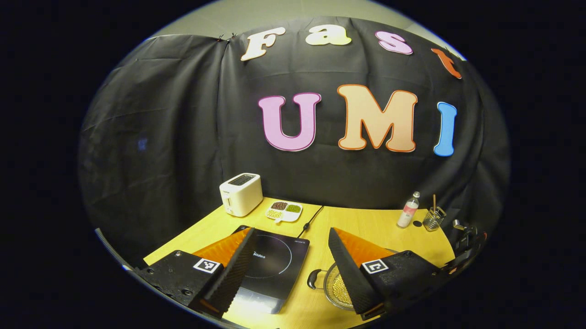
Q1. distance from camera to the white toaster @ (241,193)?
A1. 567mm.

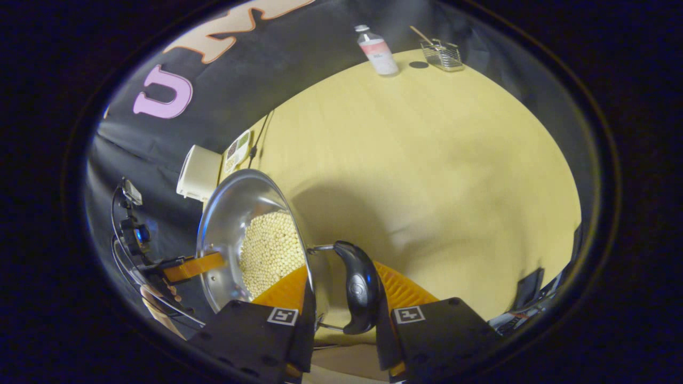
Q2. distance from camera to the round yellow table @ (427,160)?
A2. 246mm.

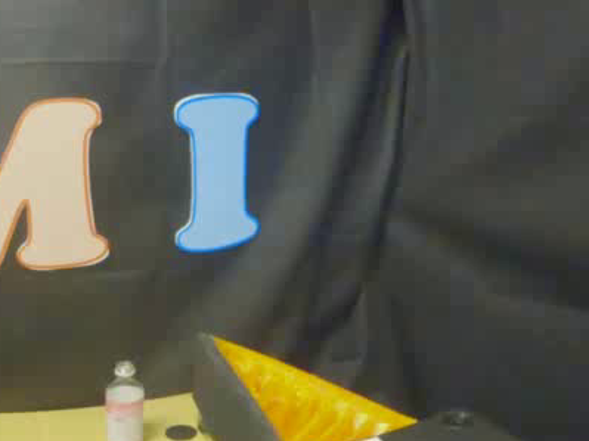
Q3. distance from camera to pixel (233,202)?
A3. 870mm.

